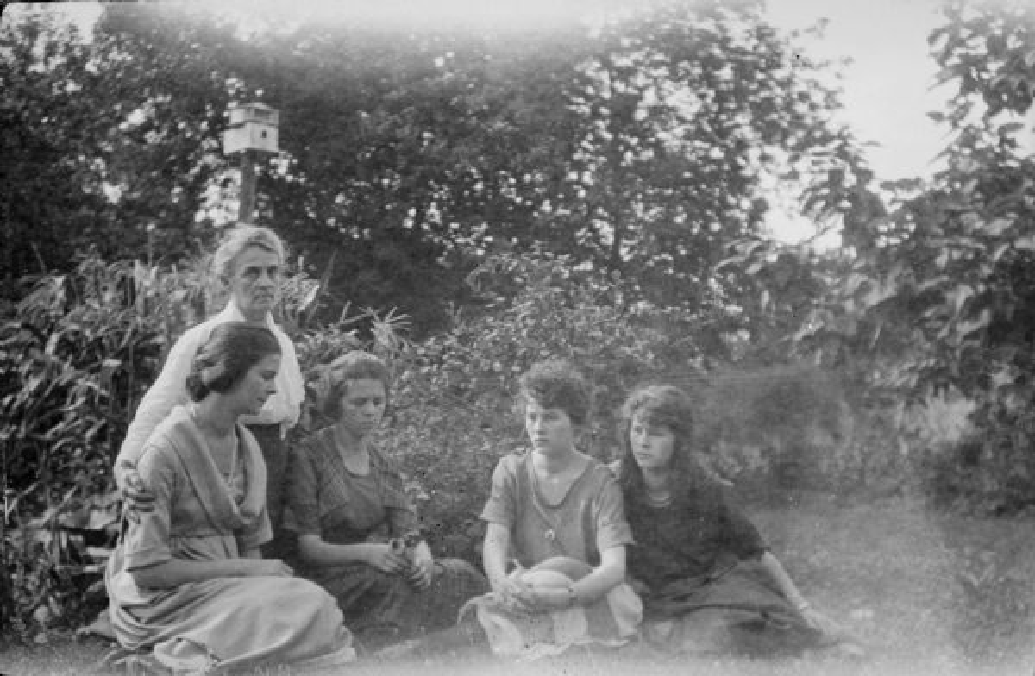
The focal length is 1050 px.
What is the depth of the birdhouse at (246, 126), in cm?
418.0
